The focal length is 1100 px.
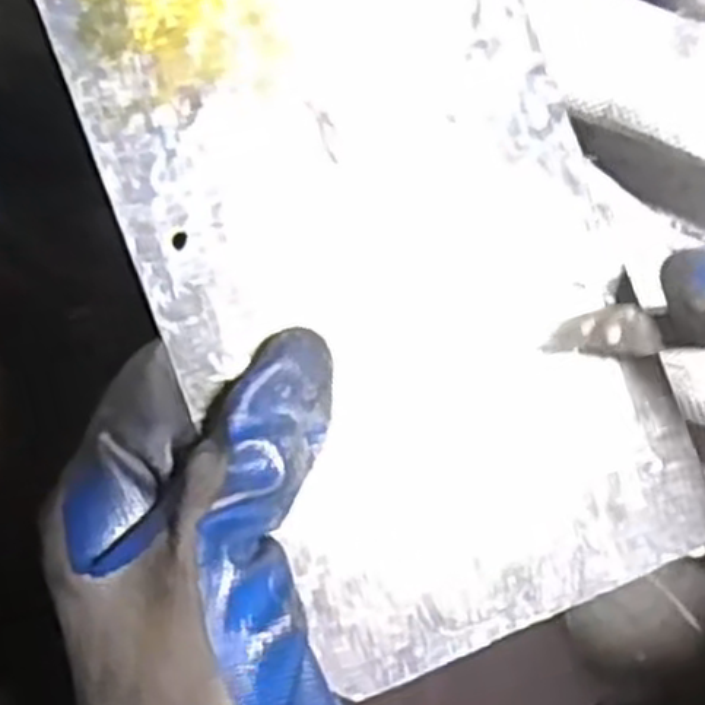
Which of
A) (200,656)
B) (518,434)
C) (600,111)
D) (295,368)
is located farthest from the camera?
(600,111)

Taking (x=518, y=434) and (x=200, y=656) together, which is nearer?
(x=200, y=656)

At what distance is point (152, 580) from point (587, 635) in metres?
0.60

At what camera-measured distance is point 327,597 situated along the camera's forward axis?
26.5cm

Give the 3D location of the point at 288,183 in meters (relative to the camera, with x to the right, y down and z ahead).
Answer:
(-0.016, -0.041, 0.273)

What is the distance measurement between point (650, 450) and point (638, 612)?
0.54 metres

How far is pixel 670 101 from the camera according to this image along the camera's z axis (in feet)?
1.34

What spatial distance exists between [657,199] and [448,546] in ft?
0.86

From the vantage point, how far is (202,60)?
27.2cm

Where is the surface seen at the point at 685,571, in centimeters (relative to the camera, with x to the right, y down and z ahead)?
(24.4, 16.1, 79.4)

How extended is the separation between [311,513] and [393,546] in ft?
0.07

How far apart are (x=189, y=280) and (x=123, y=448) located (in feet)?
0.14

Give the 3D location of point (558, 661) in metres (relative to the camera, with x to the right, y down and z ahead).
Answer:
(0.075, 0.113, 0.397)

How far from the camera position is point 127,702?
0.756 ft

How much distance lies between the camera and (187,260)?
0.27 metres

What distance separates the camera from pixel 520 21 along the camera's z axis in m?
0.29

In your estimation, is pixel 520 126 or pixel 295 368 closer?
pixel 295 368

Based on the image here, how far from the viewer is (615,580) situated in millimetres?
278

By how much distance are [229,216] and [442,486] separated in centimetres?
8.5

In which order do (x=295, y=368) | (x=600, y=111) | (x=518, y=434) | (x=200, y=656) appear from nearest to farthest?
(x=200, y=656)
(x=295, y=368)
(x=518, y=434)
(x=600, y=111)

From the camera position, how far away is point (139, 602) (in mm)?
232

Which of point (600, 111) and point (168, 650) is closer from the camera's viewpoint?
point (168, 650)

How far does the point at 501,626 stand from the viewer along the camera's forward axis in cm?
27.1
